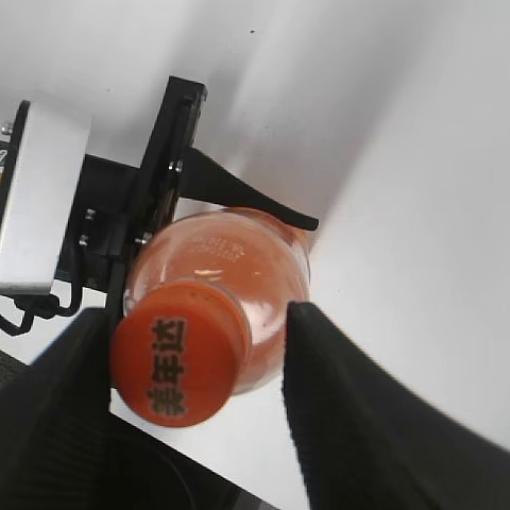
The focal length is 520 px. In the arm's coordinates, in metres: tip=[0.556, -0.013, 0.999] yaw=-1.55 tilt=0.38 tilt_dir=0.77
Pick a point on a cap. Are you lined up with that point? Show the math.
Cap: pixel (181, 362)
Going straight down, the gripper lands at: (198, 344)
Offset right in the image ≈ -0.001 m
Offset up in the image ≈ 0.000 m
Image right, in the arm's axes = (cos(yaw), sin(yaw)) = (cos(-1.55), sin(-1.55)) = (0.021, -1.000)
Image up, in the arm's axes = (-sin(yaw), cos(yaw)) = (1.000, 0.021)
Move = offset right × image right + offset up × image up = -0.001 × (0.021, -1.000) + 0.000 × (1.000, 0.021) = (0.000, 0.001) m
Goal = tip + move = (0.556, -0.013) + (0.000, 0.001) = (0.556, -0.012) m
Length of the move = √(0.000² + 0.001²) = 0.001 m
Lined up (within 0.02 m)? 0.001 < 0.02, so yes
